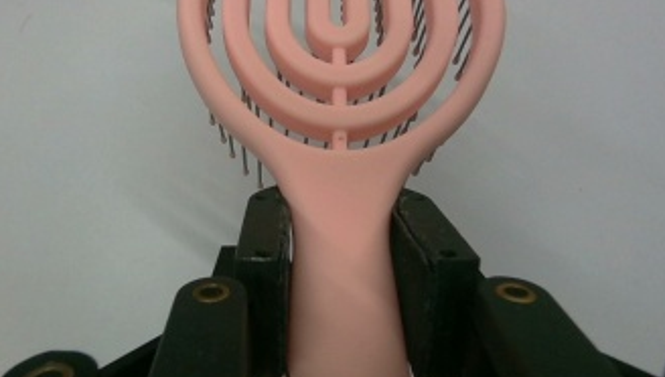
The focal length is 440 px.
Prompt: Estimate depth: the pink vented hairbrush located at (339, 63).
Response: Roughly 9.7cm

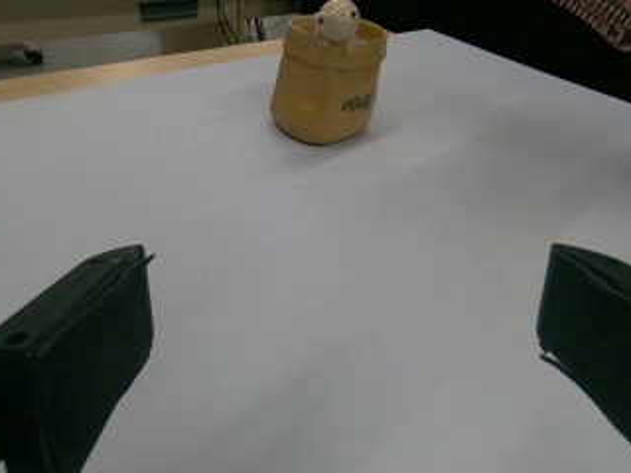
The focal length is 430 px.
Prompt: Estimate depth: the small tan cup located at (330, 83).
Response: Roughly 30.2cm

